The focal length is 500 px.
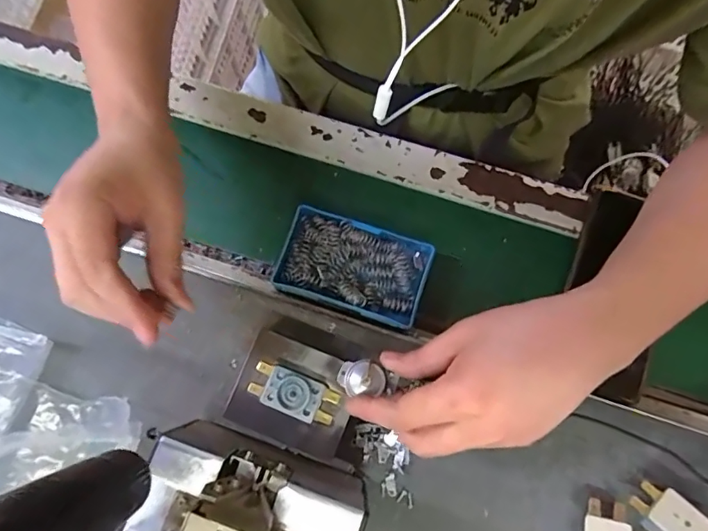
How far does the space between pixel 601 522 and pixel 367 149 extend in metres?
0.326

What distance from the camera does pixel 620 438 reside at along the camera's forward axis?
0.357 meters

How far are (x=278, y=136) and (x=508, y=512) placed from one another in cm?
34.5

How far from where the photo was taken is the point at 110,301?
244 millimetres

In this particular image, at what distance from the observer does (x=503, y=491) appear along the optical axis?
0.350 meters

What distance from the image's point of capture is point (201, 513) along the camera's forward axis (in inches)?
10.07

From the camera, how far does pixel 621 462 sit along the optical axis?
1.157 ft

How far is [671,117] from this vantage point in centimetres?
105.7

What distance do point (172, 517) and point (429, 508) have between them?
0.567ft

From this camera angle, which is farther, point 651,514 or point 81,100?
point 81,100

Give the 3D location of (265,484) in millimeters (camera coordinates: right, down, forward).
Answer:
(-50, 123, 279)

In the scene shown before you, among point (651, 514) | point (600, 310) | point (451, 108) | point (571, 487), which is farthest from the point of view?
point (451, 108)

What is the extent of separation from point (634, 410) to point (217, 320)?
0.320 meters

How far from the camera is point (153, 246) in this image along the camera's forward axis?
10.57 inches

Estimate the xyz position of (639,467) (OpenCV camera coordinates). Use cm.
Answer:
(20.1, 14.2, 35.0)

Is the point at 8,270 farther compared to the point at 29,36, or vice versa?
the point at 29,36

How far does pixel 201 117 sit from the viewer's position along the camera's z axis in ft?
1.442

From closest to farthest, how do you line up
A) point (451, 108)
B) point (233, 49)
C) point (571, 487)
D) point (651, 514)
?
point (651, 514) < point (571, 487) < point (451, 108) < point (233, 49)

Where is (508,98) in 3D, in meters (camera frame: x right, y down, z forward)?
(0.132, -0.142, 0.424)

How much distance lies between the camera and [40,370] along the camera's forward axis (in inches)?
14.07

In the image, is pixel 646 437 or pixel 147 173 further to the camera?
pixel 646 437

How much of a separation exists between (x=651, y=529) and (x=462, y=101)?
34.4cm

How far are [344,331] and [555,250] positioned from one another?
0.189 metres
